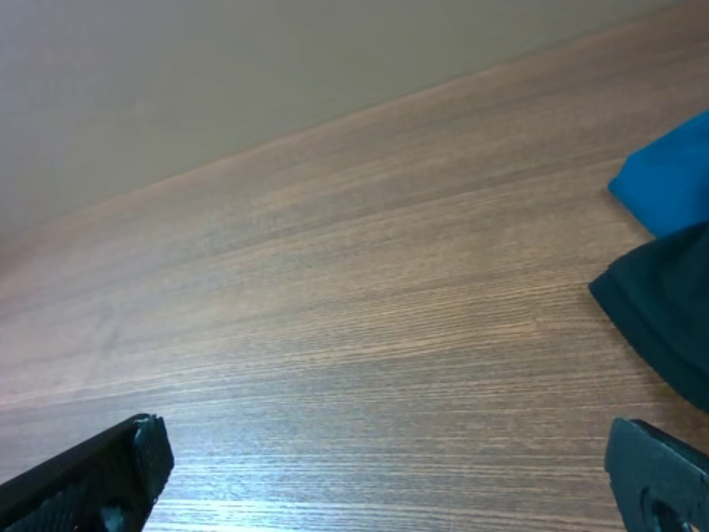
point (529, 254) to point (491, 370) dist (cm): 9
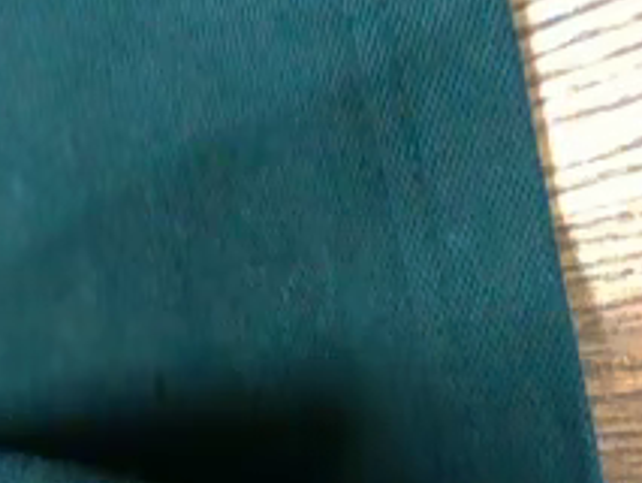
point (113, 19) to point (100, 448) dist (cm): 7
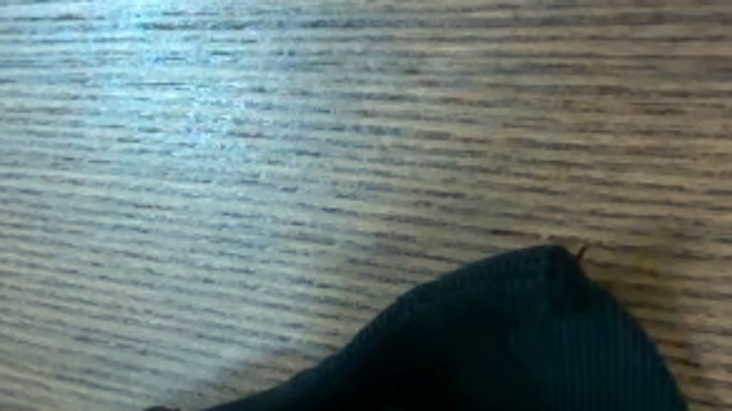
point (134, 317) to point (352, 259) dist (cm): 4
